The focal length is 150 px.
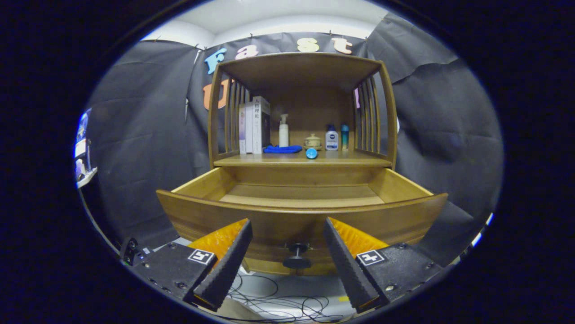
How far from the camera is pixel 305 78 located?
1.681 feet

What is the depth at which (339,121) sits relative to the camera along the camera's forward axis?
0.660 m

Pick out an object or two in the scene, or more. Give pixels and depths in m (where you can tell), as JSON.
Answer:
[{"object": "small lidded ceramic pot", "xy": [312, 141], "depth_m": 0.620}, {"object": "folded blue cloth", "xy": [282, 149], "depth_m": 0.565}, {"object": "brown wooden cabinet", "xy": [298, 162], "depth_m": 0.374}, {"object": "slim teal bottle", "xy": [344, 137], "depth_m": 0.651}, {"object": "small dark round knob", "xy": [297, 256]}, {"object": "white pump bottle", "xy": [283, 130], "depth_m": 0.646}]

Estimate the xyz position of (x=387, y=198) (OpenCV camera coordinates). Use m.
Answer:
(0.262, 0.109, 0.318)

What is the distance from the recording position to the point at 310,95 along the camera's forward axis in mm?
642

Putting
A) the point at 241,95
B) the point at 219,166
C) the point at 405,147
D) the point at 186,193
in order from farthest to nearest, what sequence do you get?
the point at 405,147
the point at 241,95
the point at 219,166
the point at 186,193

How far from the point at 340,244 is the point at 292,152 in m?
0.481

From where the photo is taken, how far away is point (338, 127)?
66.6 centimetres

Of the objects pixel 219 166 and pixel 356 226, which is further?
pixel 219 166

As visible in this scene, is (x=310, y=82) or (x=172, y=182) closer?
(x=310, y=82)

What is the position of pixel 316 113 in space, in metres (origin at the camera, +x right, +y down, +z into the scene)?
(0.123, -0.282, 0.661)

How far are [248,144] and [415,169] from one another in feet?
3.438

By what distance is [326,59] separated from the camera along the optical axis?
33.5cm

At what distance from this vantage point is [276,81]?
54.5 cm

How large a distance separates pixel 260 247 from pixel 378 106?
55.5 cm

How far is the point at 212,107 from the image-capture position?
1.178ft

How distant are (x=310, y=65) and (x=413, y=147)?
896mm

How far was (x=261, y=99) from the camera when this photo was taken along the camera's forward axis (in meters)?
0.530
